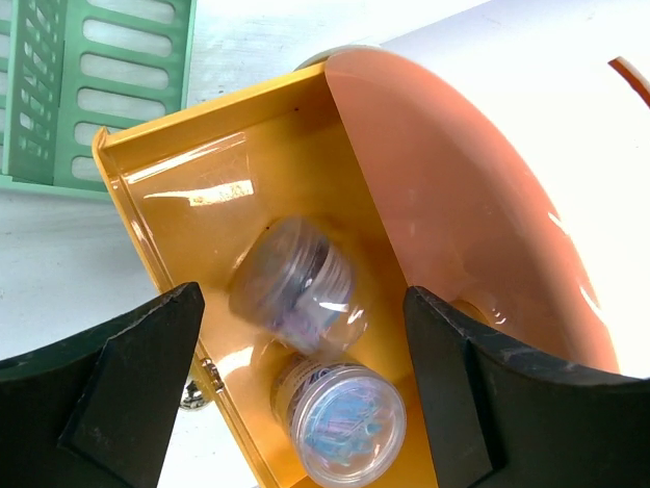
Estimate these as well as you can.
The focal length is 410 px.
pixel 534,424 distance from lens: 0.06 m
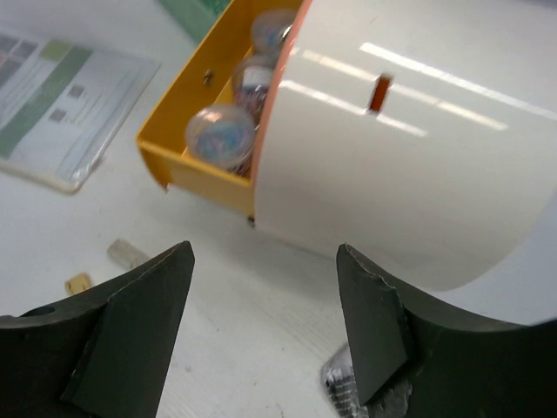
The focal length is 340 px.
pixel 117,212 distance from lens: 0.42 m
